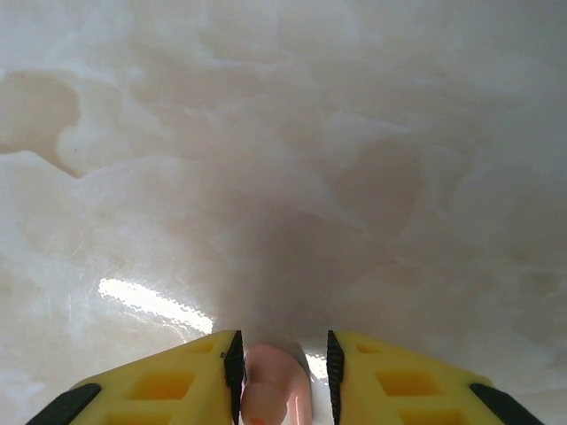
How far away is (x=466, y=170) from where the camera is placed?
3.50 inches

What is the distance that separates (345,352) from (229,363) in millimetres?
26

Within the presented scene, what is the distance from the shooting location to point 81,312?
10.9 cm

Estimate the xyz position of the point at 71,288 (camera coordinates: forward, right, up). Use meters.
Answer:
(0.108, -0.067, -0.023)

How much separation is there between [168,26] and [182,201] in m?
0.047

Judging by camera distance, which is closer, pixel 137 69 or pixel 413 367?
pixel 413 367

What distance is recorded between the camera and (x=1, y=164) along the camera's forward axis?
10.4 cm

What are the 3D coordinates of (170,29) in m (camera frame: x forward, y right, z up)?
(0.092, -0.030, 0.050)

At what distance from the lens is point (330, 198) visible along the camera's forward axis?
0.094 m

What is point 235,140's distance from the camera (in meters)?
0.095

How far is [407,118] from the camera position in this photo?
8.9cm

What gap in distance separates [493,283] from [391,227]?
0.031 metres

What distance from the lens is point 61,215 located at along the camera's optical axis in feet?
0.343

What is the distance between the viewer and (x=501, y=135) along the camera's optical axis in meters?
0.086

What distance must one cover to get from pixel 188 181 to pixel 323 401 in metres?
0.076

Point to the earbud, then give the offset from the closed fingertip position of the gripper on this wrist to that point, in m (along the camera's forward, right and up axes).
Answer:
(270, 394), offset (-0.007, -0.004, -0.009)

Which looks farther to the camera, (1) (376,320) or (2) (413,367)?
(1) (376,320)
